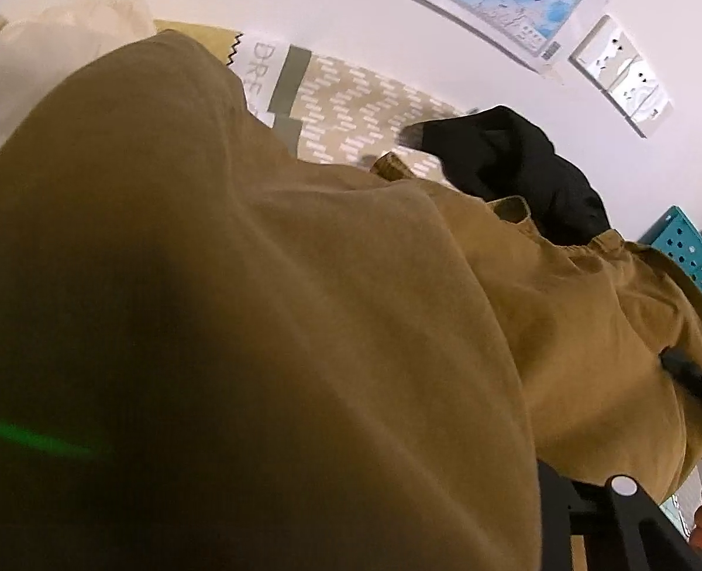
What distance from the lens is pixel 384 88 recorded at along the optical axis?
13.42 inches

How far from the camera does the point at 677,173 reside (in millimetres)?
499

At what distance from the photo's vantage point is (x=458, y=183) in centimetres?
34.0

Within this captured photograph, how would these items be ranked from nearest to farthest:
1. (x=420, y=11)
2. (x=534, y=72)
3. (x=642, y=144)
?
(x=420, y=11) < (x=534, y=72) < (x=642, y=144)

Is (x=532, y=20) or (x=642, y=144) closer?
(x=532, y=20)

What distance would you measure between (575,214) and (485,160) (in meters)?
0.13

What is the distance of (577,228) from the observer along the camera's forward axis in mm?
347

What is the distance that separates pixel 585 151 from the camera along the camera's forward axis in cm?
45.7

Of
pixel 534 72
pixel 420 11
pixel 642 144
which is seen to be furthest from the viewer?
pixel 642 144

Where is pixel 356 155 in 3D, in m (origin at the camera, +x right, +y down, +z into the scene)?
(0.003, -0.110, 0.293)

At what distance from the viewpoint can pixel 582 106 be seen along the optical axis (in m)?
0.38

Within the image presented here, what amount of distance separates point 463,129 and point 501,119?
5.0 cm

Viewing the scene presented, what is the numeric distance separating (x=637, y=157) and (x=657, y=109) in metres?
0.11

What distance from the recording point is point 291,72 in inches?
11.93

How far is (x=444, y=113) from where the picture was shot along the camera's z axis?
377mm

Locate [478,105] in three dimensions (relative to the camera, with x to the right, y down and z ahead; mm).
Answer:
(151, -223, 383)

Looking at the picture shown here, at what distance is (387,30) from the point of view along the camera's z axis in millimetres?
294

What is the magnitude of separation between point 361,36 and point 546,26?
214mm

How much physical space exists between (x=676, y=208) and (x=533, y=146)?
0.64 meters

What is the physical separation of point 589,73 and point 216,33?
1.453 ft

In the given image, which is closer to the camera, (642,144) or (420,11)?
(420,11)

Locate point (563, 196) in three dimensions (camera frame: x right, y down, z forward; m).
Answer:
(0.235, -0.102, 0.344)
